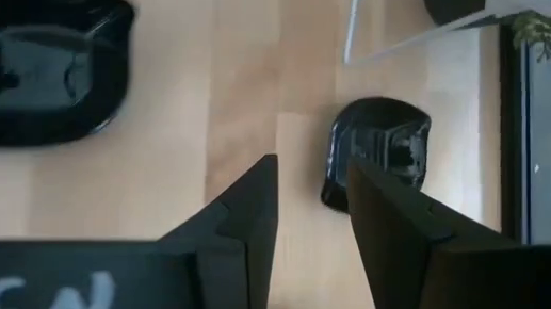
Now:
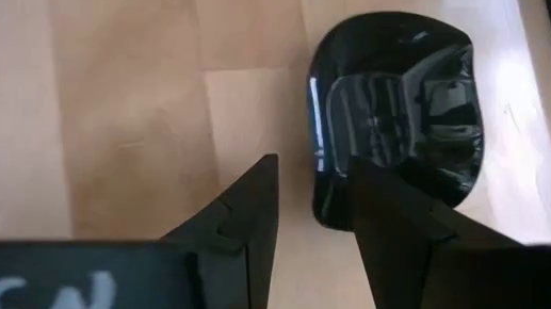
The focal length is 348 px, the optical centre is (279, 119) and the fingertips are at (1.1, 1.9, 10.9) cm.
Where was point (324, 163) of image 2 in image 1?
[330, 173]
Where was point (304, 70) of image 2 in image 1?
[331, 121]
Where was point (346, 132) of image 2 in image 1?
[346, 162]
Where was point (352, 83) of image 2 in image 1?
[357, 132]
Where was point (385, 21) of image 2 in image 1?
[380, 105]
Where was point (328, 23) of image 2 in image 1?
[351, 97]
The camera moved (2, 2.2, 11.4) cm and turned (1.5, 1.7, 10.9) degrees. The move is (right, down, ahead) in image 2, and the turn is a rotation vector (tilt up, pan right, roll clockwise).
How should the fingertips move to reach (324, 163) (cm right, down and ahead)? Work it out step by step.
Match in image 1: (330, 173)
Lens distortion: small
Corrected for the turn = (330, 173) rotated by (-1.5, -1.7, -10.9) degrees = (330, 172)
Shift in y = 172 - 163 = 9 px, too small to triangulate
Estimated depth ~ 11.9 cm
Right of the camera = (x - centre x) * depth / focal length = (324 - 279) * 11.9 / 348 = 1.5 cm
Down from the camera = (y - centre y) * depth / focal length = (163 - 119) * 11.9 / 348 = 1.5 cm
Offset = (right, down, depth) - fingertips = (1.5, 1.5, 11.9) - (1.1, 1.9, 10.9) = (0.4, -0.4, 1.0) cm
Would closing now pinch that exact spot? maybe
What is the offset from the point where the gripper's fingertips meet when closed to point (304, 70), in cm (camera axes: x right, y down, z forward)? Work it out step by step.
Match in image 1: (331, 121)
Lens distortion: small
Corrected for the turn = (331, 121) rotated by (-1.5, -1.7, -10.9) degrees = (321, 121)
Shift in y = 121 - 70 = 51 px
Pixels from centre = 121 - 119 = 2 px
Depth = (focal length * move down - pixels from centre * move ahead) / shift = (348 * 2.2 - 2 * 11.4) / 51 = (765.6 - 22.8) / 51 = 742.8 / 51 = 14.6 cm
Right of the camera = (x - centre x) * depth / focal length = (304 - 279) * 14.6 / 348 = 1.0 cm
Down from the camera = (y - centre y) * depth / focal length = (70 - 119) * 14.6 / 348 = -2.1 cm
Offset = (right, down, depth) - fingertips = (1.0, -2.1, 14.6) - (1.1, 1.9, 10.9) = (-0.1, -4.0, 3.7) cm
Would closing now pinch that exact spot? no
